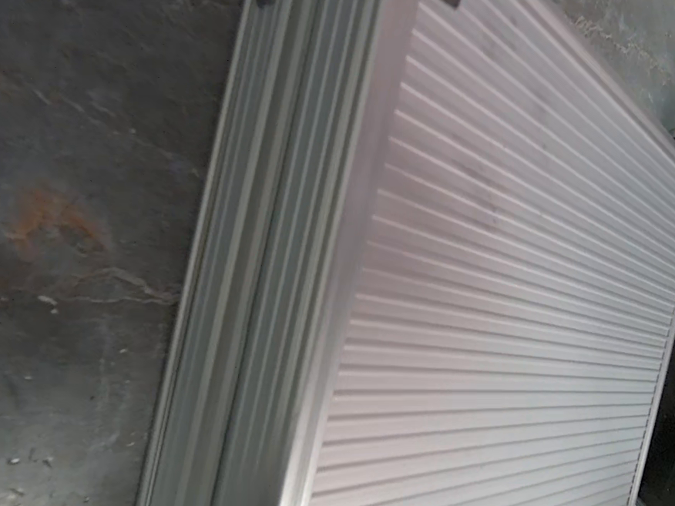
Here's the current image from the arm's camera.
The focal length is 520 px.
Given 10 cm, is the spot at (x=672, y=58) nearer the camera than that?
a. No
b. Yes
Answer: a
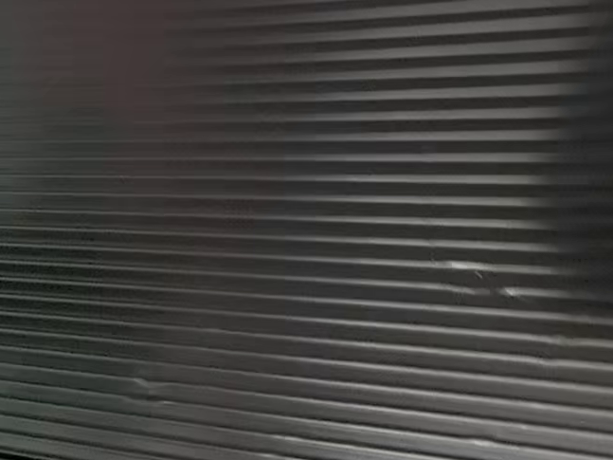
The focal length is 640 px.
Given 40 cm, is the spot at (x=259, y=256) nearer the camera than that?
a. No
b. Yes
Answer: b
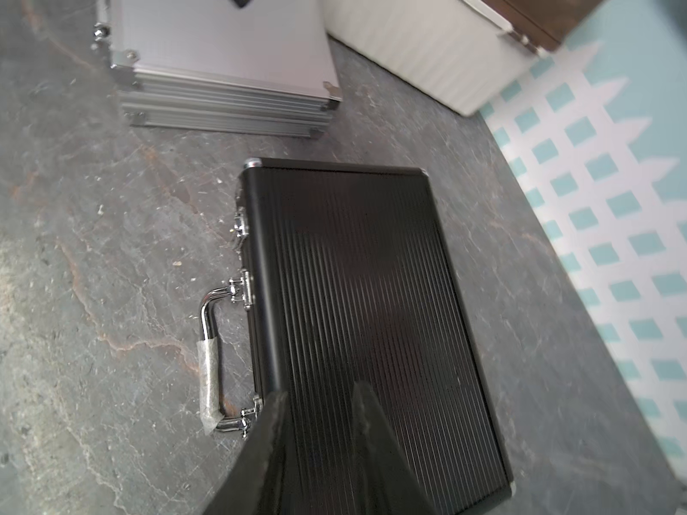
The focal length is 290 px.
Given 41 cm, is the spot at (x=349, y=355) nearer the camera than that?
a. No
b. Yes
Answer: b
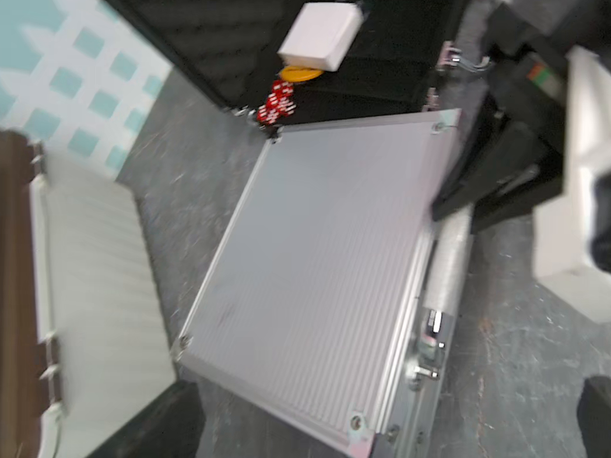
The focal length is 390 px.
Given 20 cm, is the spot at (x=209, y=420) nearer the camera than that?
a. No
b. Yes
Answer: a
